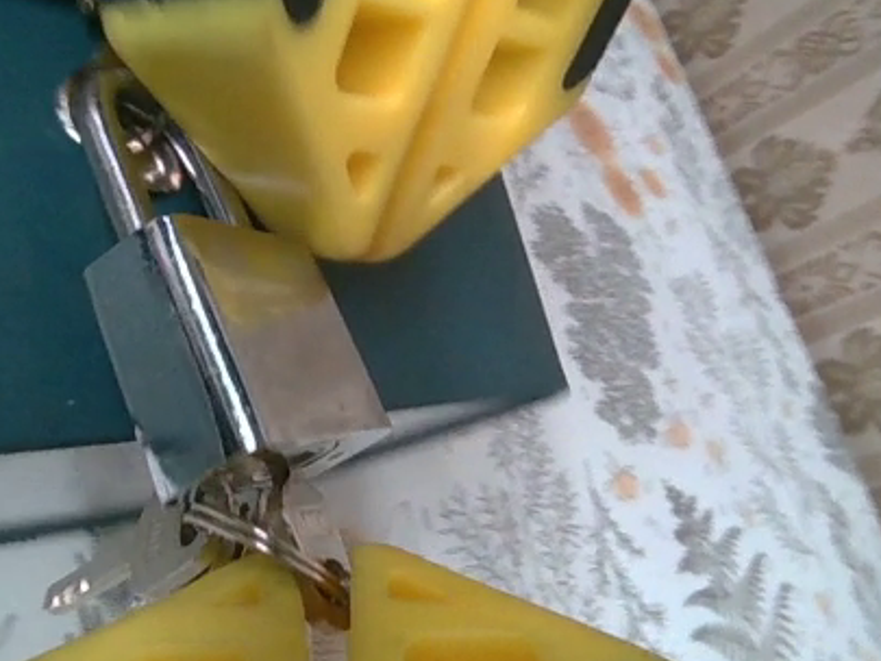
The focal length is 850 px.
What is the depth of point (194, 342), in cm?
8.5
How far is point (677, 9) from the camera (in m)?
0.640
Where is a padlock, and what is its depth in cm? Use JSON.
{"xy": [225, 331], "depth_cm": 8.6}
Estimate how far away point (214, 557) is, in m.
0.092
